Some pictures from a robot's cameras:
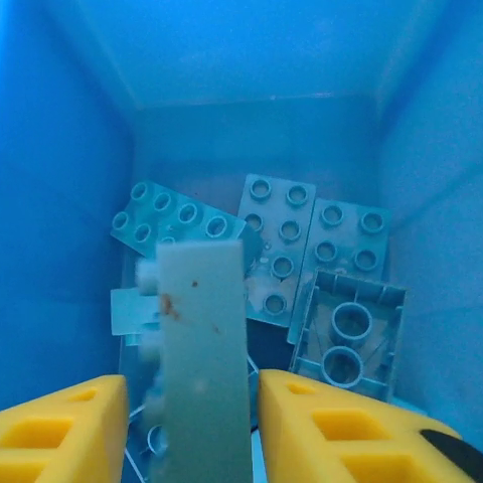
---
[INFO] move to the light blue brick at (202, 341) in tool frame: right by 0.002 meters, then up by 0.019 meters, then back by 0.006 meters
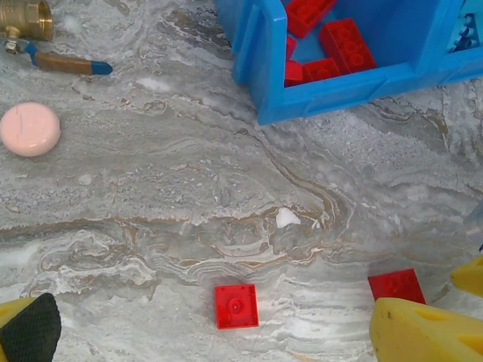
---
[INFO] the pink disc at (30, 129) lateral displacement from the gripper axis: left by 0.153 meters
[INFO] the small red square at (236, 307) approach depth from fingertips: 0.132 meters
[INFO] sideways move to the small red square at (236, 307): right by 0.021 meters
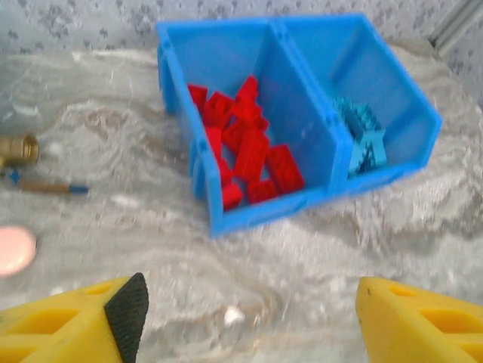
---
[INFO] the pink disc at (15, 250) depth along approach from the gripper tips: 0.158 meters
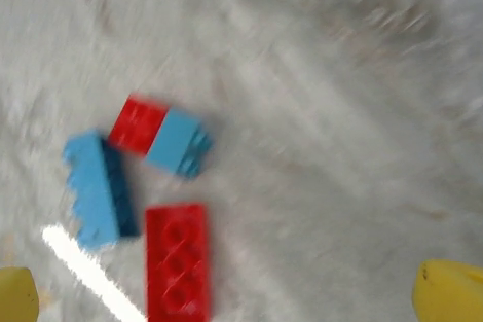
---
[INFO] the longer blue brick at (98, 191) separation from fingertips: 0.142 meters
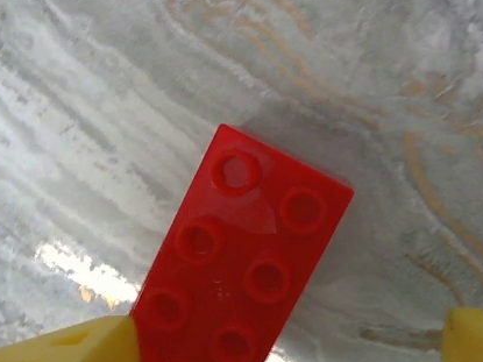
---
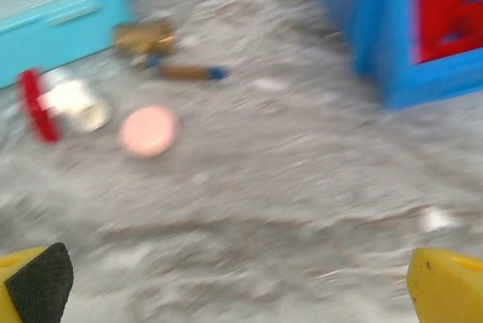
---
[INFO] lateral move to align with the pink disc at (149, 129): left by 0.074 meters
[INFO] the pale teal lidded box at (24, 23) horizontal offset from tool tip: left by 0.203 meters
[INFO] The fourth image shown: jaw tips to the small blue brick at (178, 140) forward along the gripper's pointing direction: 0.126 meters
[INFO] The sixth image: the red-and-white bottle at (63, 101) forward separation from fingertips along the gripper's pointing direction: 0.222 meters
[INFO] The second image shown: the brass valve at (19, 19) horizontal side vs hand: left
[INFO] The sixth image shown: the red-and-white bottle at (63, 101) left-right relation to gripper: left
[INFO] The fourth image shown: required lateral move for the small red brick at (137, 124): left
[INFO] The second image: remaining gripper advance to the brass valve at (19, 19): 0.276 meters
